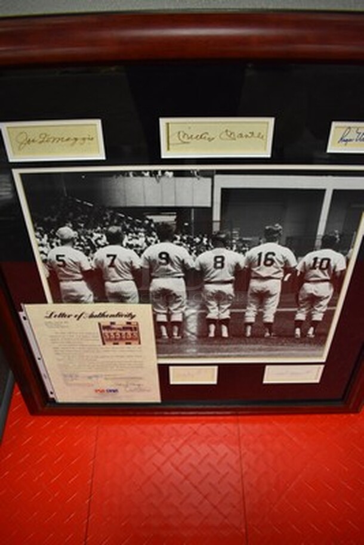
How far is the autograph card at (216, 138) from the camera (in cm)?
57.4
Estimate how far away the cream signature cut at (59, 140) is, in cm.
57.7
